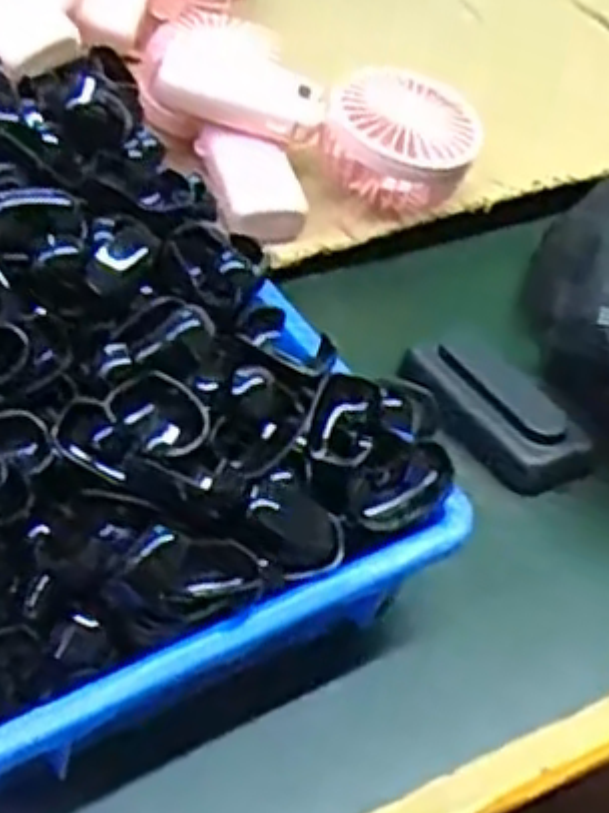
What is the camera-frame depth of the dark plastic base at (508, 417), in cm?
60.5
